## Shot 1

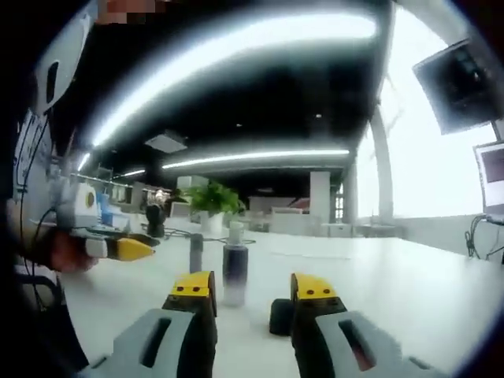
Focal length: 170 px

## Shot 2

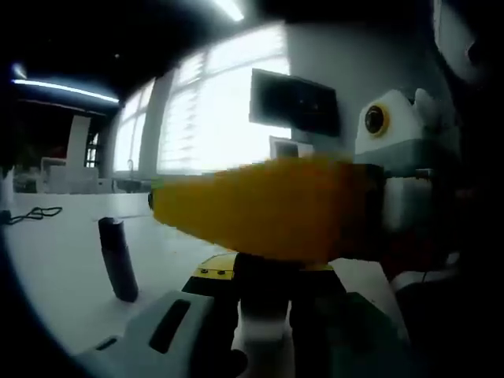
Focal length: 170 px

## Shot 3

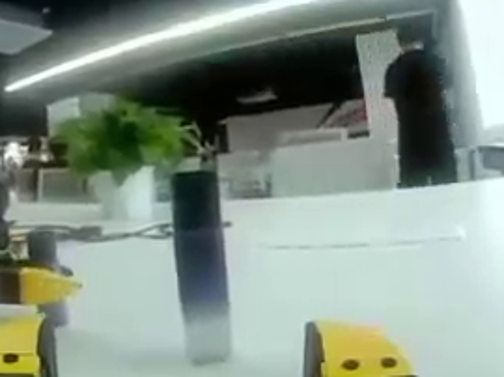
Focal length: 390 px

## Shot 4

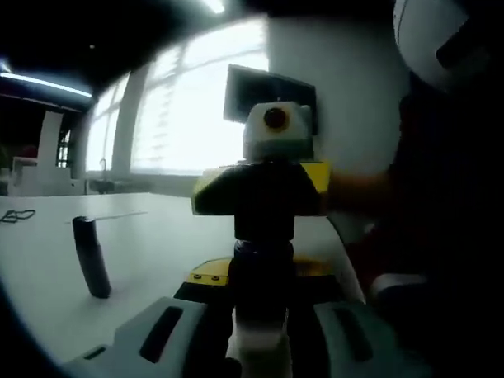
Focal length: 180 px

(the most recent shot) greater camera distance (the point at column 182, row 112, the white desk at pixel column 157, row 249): the point at column 182, row 112
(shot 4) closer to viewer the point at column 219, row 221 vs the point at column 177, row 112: the point at column 219, row 221
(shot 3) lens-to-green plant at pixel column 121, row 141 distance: 90.0cm
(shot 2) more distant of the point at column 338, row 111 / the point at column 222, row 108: the point at column 222, row 108
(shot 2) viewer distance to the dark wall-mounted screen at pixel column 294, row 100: 93.2cm
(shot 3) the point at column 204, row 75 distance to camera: 481.9cm
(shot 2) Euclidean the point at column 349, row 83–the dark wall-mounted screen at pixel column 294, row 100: 53.7cm
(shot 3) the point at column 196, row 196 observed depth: 22.7cm
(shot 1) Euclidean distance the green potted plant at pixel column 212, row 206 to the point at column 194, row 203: 11.0cm
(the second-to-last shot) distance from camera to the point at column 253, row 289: 38.5cm
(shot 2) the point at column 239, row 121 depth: 138.4cm
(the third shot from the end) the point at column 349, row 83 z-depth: 96.5cm
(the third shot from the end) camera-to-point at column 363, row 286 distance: 15.3cm
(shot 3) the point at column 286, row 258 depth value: 49.6cm
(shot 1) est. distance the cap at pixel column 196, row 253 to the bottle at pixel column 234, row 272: 11.4cm
